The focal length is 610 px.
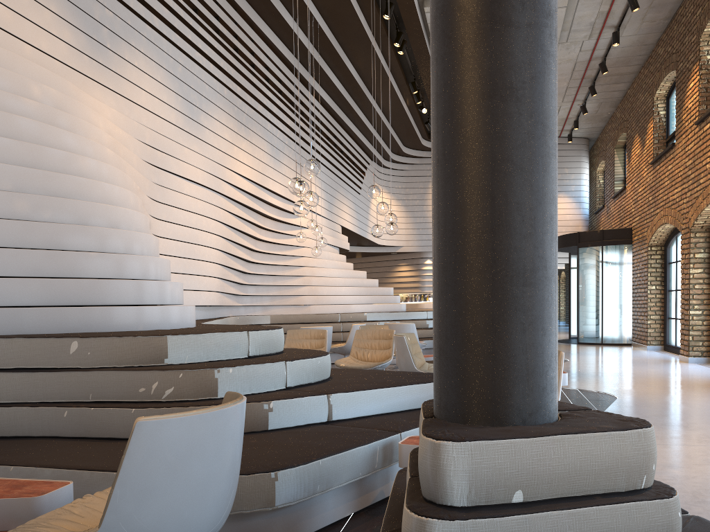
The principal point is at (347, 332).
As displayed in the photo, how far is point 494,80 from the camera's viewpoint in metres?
1.68

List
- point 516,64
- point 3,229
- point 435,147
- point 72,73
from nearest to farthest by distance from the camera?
point 516,64 < point 435,147 < point 3,229 < point 72,73

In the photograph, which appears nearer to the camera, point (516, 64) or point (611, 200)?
point (516, 64)

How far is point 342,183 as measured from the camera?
14.1 metres

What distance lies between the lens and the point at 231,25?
27.4 ft

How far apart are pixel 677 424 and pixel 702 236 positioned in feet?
20.5

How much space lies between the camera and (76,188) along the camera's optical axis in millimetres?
4203

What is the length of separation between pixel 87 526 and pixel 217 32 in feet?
25.0

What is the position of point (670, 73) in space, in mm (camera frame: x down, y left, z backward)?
(-4797, -5991, -11342)

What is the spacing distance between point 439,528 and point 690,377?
8199mm

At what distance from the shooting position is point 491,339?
172 cm

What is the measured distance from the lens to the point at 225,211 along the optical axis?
8.09 m

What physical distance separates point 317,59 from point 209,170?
4549 millimetres

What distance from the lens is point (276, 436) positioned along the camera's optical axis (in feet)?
10.6

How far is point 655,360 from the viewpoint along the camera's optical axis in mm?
10772

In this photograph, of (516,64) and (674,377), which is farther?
(674,377)

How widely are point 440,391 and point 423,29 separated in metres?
10.7

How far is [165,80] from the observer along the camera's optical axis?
6495 millimetres

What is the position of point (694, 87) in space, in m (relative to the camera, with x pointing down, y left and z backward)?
(-3.95, -5.59, -9.87)

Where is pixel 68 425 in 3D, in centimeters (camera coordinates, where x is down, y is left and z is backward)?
(49, 147, -322)

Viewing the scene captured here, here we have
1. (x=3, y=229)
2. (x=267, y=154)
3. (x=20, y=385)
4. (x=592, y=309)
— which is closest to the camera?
(x=20, y=385)

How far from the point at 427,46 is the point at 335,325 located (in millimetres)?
5577

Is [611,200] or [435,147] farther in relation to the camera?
[611,200]
